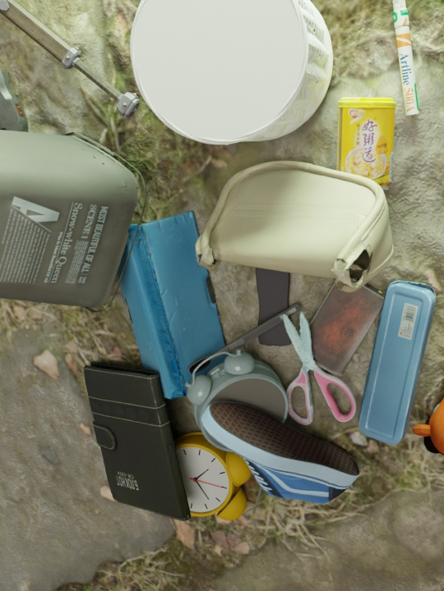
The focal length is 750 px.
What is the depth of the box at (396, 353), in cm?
96.3
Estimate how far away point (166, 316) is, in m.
0.953
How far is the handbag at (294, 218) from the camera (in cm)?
85.5
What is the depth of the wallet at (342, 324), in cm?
97.3
